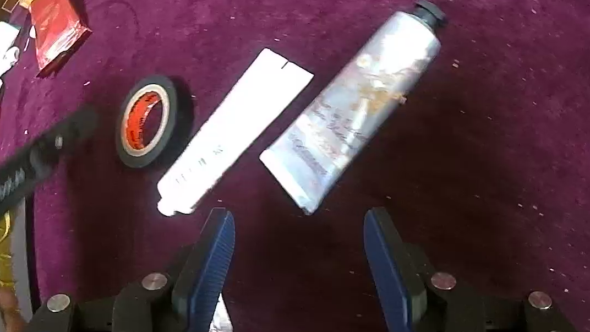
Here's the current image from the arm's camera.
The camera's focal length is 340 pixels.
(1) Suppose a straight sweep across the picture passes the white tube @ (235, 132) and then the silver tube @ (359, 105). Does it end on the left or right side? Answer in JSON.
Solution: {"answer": "right"}
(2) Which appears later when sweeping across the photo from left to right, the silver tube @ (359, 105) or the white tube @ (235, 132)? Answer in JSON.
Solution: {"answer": "the silver tube"}
